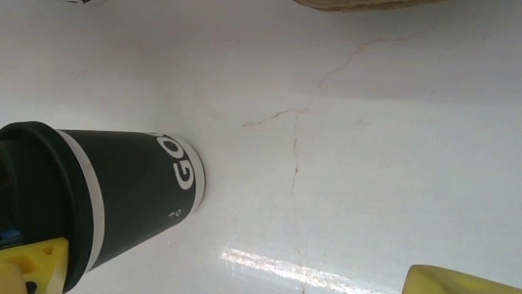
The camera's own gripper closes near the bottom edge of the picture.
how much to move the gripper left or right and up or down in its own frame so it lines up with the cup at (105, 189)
50mm left, then 25mm down
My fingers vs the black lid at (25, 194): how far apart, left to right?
76mm left
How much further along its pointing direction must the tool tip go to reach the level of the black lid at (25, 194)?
59mm
